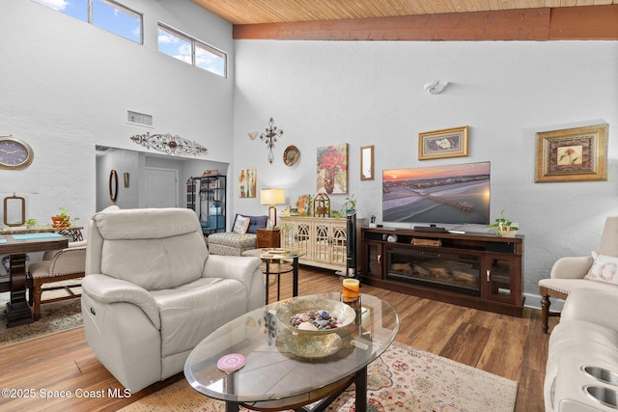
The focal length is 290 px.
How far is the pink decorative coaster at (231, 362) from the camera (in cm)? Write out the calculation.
Edges: (216, 367), (245, 358)
Actual span ~ 11.6 cm
Apparent span = sqrt((245 - 216)**2 + (367 - 358)**2) = 30 px
Depth = focal length * actual span / apparent span = 290 * 11.6 / 30 = 112.1 cm
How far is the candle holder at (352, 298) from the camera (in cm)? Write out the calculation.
Edges: (355, 278), (357, 325)
Actual span ~ 27.1 cm
Apparent span = sqrt((357 - 355)**2 + (325 - 278)**2) = 47 px
Depth = focal length * actual span / apparent span = 290 * 27.1 / 47 = 167.2 cm
